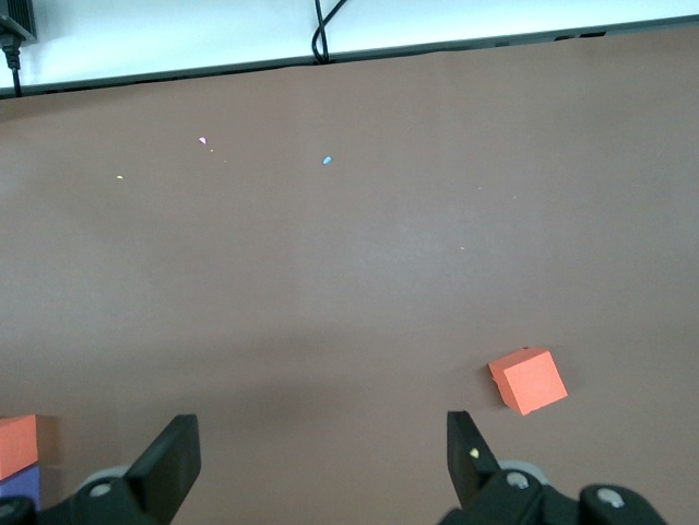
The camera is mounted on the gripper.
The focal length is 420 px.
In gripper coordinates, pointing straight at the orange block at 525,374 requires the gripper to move down.
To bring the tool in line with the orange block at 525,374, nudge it right.
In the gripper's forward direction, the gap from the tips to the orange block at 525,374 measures 13.1 inches.
